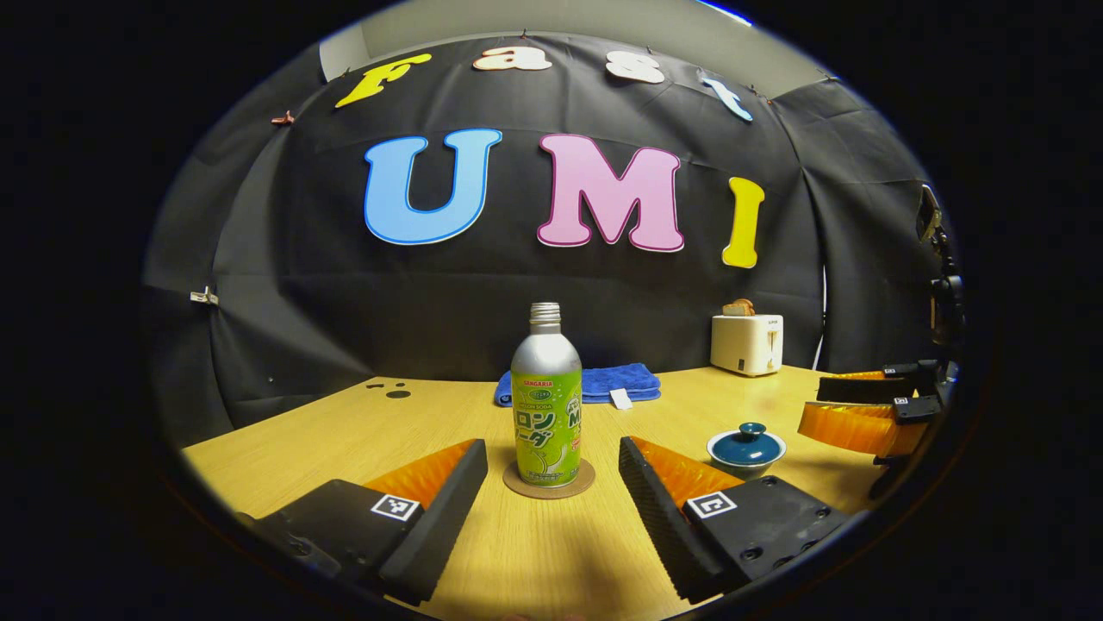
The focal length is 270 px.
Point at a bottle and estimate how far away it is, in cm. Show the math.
Pixel: (545, 369)
Opposite edges: (512, 395), (581, 395)
Size in pixels = 581 − 512 = 69 px
Physical size ≈ 6.0 cm
Depth = focal length × physical size ÷ size in pixels = 270 × 6.0 ÷ 69 = 23.5 cm
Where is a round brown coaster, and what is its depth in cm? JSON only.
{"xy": [538, 492], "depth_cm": 21.4}
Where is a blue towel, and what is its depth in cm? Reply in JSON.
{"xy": [630, 376], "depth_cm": 55.1}
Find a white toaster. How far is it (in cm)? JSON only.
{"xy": [744, 335], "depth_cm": 55.2}
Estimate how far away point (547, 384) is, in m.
0.22
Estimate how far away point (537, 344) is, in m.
0.23
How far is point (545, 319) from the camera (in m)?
0.24
